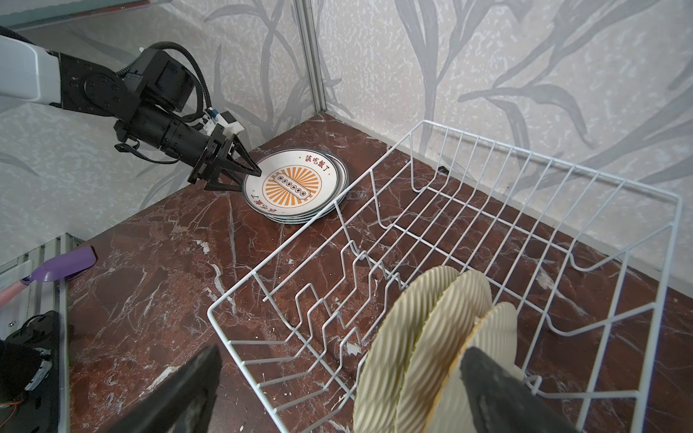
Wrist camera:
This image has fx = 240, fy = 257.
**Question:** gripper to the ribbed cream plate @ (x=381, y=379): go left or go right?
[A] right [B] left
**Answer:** A

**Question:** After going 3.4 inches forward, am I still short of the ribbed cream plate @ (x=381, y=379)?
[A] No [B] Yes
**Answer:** A

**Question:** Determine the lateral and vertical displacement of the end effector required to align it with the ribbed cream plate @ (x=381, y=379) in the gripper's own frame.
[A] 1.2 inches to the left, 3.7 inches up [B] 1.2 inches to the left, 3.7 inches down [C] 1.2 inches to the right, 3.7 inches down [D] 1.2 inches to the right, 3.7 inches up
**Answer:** C

